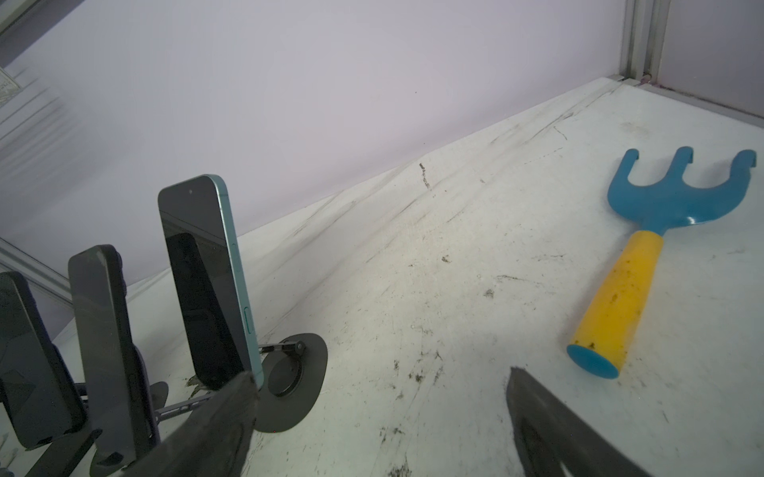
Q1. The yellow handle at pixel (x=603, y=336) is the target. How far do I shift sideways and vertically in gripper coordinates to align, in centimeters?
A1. right by 12.8; down by 3.0

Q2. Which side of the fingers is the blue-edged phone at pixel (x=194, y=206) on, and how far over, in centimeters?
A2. left by 12.8

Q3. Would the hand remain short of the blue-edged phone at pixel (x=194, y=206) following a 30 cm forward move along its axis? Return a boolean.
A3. False

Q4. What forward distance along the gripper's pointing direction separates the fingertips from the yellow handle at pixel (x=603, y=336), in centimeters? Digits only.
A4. 5.1

